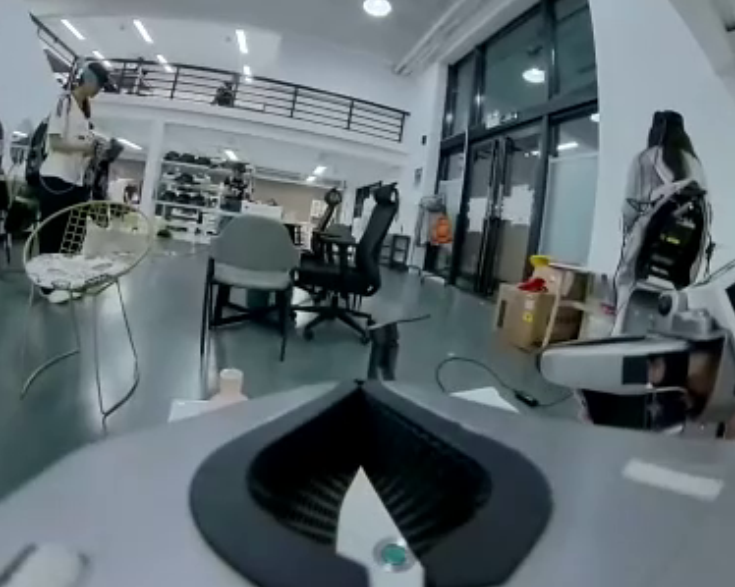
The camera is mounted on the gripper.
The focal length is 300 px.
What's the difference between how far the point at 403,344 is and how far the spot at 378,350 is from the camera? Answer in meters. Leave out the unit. 1.76
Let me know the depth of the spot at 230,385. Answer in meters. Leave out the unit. 0.37
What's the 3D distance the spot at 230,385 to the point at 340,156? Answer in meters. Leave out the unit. 6.29
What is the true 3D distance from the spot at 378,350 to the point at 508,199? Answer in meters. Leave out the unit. 4.24
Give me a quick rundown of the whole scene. It's a large indoor workspace with a dark glossy floor, a railed mezzanine and tall dark-framed glass doors. Several chairs stand in the middle, a person is standing on the left, and cardboard boxes and robot-like equipment are on the right. A dark, ribbed, roughly diamond-shaped part with a pale pointed piece in it fills the bottom foreground.
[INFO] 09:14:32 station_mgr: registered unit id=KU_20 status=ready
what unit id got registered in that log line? KU_20
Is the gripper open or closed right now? Can't tell from this frame, as no clear pair of fingers or jaws is visible.
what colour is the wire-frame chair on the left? The wire-frame chair's frame is pale yellow.
